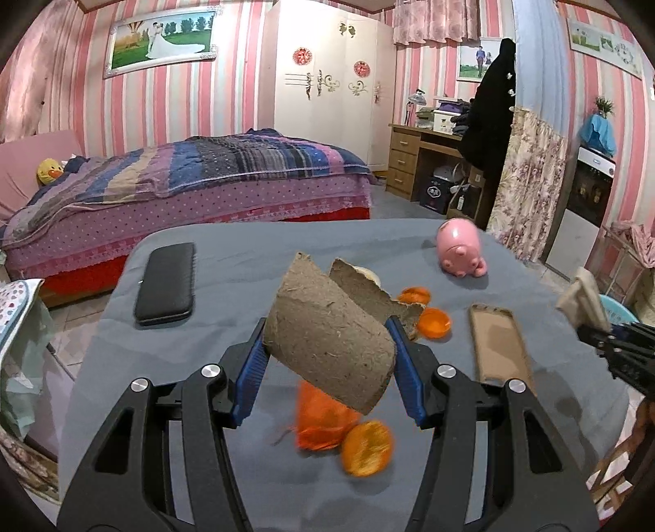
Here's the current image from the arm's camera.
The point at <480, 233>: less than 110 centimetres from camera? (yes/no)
Yes.
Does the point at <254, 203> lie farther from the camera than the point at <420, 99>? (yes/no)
No.
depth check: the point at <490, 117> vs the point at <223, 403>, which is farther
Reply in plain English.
The point at <490, 117> is further away.
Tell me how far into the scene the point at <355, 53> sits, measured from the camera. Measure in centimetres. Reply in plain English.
Roughly 211 centimetres from the viewpoint.
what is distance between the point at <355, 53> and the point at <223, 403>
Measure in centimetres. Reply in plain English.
Looks like 322 centimetres.
